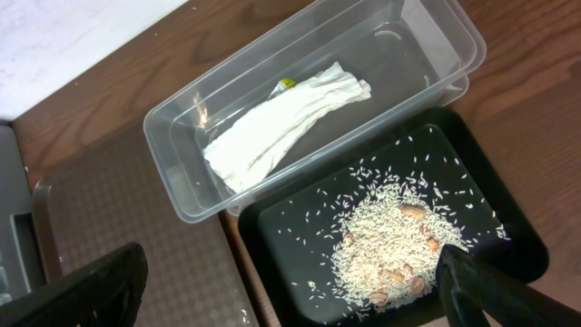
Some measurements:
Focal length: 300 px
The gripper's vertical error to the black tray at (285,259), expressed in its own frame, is 19.0 centimeters down.
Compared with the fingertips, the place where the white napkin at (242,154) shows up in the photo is higher.
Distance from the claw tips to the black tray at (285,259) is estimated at 28.4 centimeters.
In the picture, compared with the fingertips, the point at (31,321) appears lower.
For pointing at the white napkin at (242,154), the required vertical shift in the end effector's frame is down.
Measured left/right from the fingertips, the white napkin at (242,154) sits 5.5 centimeters left.
